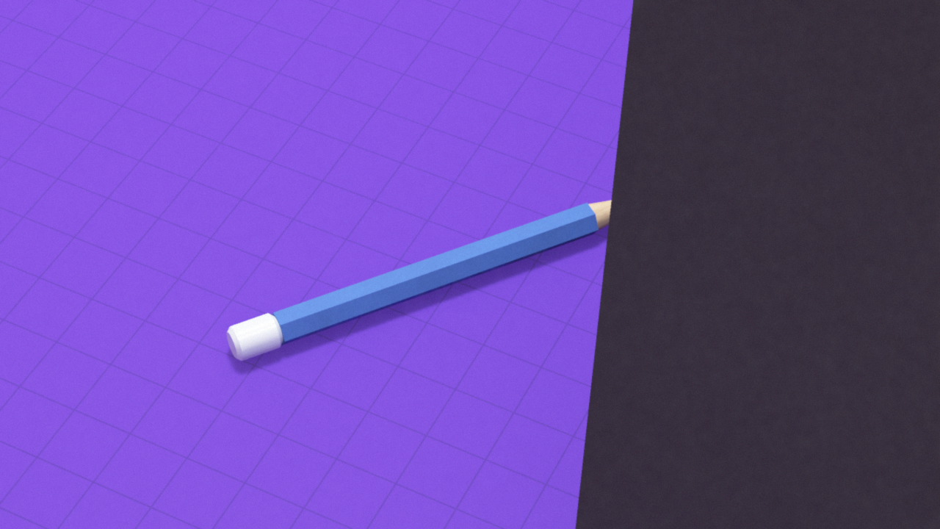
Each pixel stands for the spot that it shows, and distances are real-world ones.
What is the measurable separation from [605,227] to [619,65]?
59mm

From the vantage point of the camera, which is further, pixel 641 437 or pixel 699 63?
pixel 641 437

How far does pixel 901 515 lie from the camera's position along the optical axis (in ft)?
1.095

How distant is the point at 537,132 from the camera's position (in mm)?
502

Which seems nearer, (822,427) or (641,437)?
(822,427)

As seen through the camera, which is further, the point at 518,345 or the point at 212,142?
the point at 212,142

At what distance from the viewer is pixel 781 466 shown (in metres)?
0.338

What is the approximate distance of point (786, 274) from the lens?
30.5 centimetres

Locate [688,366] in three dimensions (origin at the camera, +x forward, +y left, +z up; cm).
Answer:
(33.0, -3.7, -1.7)

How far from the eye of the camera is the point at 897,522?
0.335 meters

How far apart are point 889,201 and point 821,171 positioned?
0.035ft

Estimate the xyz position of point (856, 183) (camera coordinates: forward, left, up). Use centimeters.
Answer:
(28.6, -5.6, 1.2)

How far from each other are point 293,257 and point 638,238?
173mm

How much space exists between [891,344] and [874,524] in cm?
4.6

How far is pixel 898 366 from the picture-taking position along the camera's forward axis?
0.309 meters

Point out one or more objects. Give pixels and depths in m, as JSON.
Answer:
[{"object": "pencil", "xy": [415, 280], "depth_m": 0.458}]

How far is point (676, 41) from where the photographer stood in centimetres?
28.1

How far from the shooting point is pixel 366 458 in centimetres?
43.2
